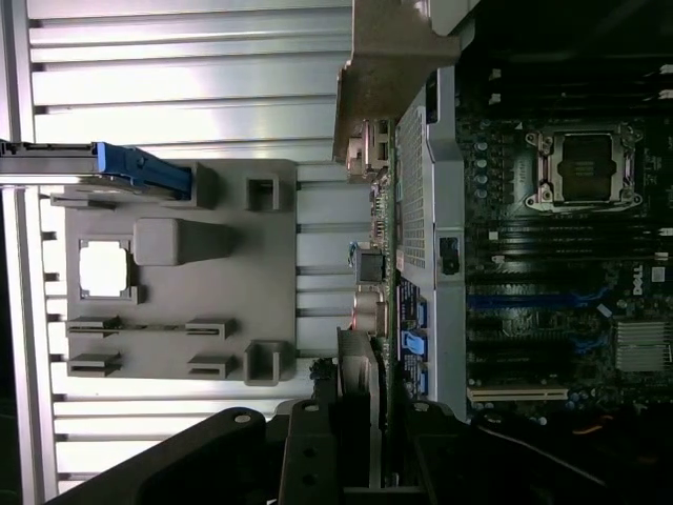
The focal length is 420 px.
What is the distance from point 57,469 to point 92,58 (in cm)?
40.6

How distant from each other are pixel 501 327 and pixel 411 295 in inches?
3.34

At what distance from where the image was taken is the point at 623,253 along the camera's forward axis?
362 millimetres

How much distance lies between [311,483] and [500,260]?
1.030 feet

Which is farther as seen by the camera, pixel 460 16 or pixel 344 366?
pixel 460 16

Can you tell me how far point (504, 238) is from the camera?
0.362 m

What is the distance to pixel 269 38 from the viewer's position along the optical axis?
1.248 feet

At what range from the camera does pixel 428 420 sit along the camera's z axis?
105 millimetres

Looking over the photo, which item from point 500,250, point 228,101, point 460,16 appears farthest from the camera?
point 228,101

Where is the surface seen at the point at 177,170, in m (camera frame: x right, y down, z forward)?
(-0.123, -0.067, 0.320)

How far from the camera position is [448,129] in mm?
231

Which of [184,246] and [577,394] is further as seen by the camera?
[577,394]

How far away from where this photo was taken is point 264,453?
9.9 cm

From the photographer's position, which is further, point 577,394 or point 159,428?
point 159,428

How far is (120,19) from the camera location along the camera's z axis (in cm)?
38.5

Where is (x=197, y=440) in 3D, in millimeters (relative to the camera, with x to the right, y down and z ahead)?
(-30, 40, 90)

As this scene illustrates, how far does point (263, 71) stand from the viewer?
0.382 m

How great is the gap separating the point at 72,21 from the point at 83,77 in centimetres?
5.3

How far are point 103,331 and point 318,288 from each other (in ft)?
0.644

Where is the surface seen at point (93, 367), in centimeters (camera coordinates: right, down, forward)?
(-21.9, 9.9, 37.1)

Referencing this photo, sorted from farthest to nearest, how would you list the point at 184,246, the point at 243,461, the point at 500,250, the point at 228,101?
the point at 228,101
the point at 500,250
the point at 184,246
the point at 243,461

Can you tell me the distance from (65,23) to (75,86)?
5.9cm

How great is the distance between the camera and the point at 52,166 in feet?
0.775
